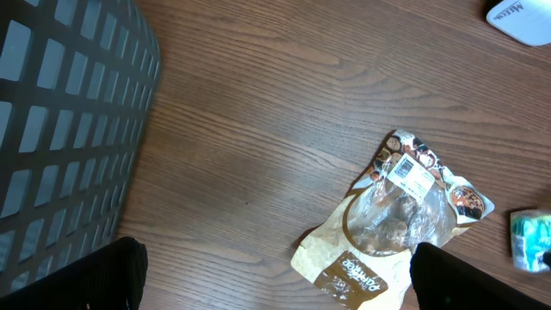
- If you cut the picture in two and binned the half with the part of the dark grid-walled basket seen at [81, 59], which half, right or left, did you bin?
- Left.
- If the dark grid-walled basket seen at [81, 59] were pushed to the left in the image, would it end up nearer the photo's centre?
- No.
